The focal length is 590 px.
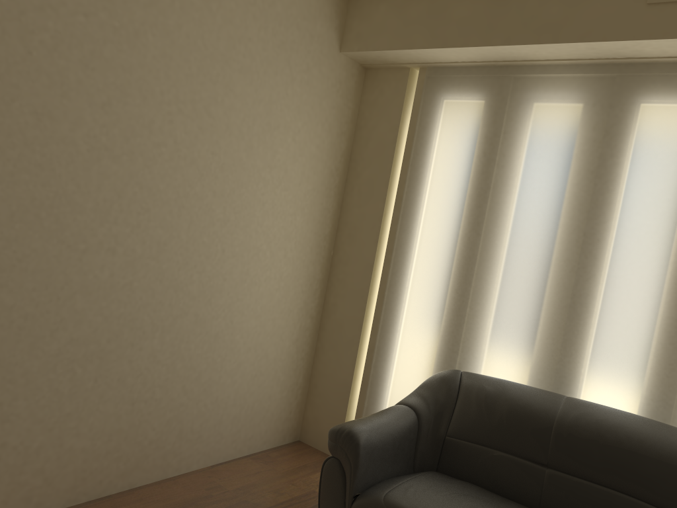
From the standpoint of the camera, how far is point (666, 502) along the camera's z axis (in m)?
2.36

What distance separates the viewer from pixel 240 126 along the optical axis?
10.4 ft

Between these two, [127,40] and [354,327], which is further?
[354,327]

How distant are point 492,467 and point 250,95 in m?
2.27

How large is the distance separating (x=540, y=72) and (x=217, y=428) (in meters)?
2.73

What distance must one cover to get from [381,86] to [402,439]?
2.25 metres

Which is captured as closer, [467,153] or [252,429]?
[467,153]

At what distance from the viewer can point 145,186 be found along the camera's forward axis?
110 inches

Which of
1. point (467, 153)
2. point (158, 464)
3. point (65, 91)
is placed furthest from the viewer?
point (467, 153)

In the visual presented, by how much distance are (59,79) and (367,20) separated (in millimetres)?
1931

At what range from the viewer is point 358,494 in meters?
2.58

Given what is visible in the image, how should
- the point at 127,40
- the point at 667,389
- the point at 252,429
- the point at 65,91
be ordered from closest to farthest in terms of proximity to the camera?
1. the point at 65,91
2. the point at 127,40
3. the point at 667,389
4. the point at 252,429

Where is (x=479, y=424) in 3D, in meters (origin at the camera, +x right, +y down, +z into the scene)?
(0.69, 0.83, 2.86)

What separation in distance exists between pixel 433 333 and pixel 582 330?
2.79 feet

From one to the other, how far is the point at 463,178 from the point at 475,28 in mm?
822

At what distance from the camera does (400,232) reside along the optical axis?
369 cm

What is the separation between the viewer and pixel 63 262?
8.30 ft

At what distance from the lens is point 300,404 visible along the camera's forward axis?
4033 mm

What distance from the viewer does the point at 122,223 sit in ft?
8.93

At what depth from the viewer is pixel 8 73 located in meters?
2.23

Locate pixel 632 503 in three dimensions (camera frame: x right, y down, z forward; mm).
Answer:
(1218, 1032, 2431)

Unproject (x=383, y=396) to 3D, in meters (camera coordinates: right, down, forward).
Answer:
(0.28, 0.89, 3.68)

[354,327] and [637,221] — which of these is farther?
[354,327]
